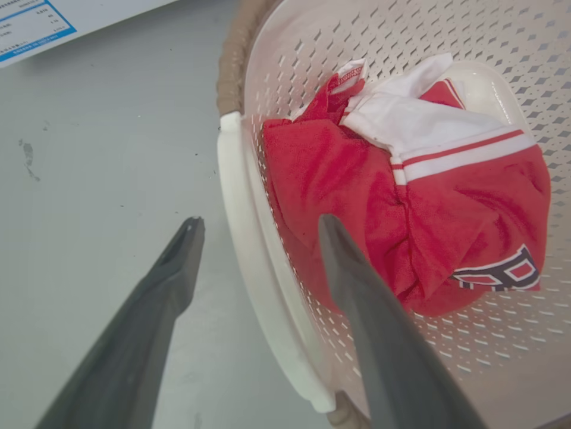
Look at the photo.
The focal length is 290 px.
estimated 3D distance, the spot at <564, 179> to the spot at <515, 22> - 14.9 cm
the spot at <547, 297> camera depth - 23.0 cm
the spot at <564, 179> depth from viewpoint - 27.3 cm
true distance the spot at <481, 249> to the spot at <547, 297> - 8.9 cm
